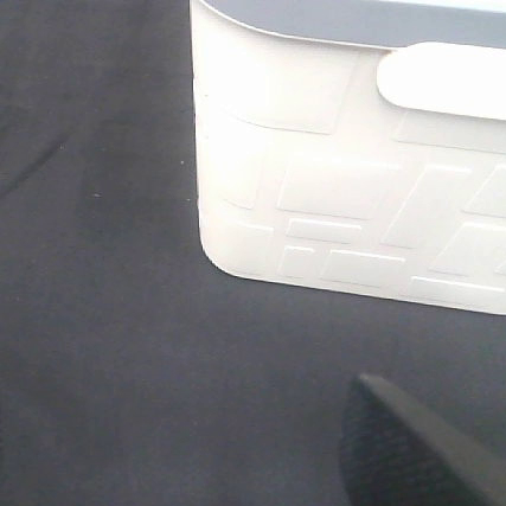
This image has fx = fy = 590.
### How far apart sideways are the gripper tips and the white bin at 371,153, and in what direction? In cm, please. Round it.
9 cm right.

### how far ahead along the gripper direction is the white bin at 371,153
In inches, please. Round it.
6 in.

